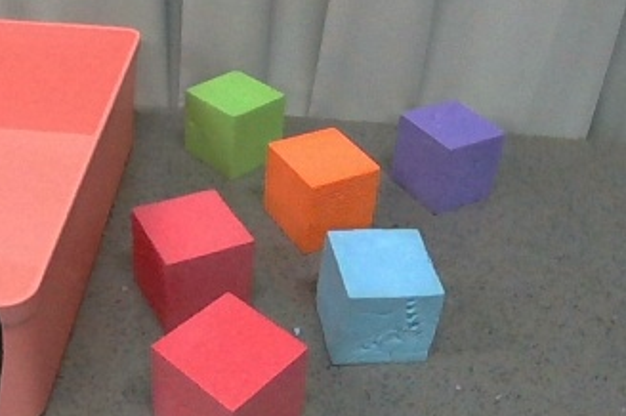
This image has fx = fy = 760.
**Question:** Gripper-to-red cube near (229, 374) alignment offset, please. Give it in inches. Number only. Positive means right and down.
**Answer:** [-0.7, 7.9]

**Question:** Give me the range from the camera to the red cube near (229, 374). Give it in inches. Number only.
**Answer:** 14.8

